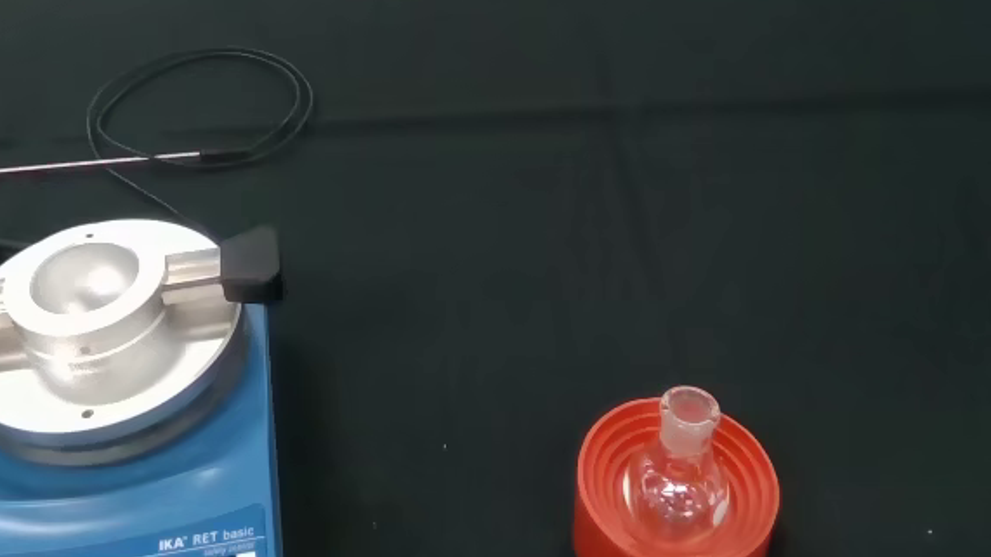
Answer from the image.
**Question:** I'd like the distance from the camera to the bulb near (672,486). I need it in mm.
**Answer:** about 494 millimeters

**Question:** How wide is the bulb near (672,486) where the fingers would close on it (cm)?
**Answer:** about 4.3 centimeters

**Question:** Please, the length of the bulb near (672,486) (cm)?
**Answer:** about 6.9 centimeters

